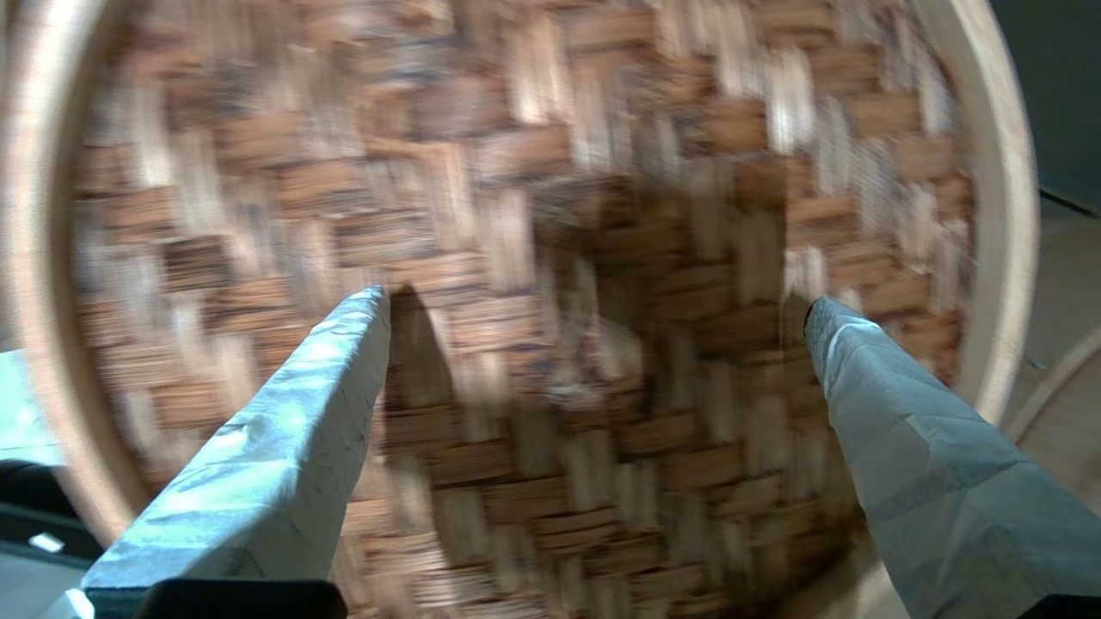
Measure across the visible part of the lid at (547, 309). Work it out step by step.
Physical size ≈ 24.4 cm
Edge pixels: (79, 309), (966, 309)
Size in the image = 966 - 79 = 887 px
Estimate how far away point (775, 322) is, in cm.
14.8
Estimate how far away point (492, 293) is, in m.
0.142
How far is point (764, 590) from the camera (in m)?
0.167
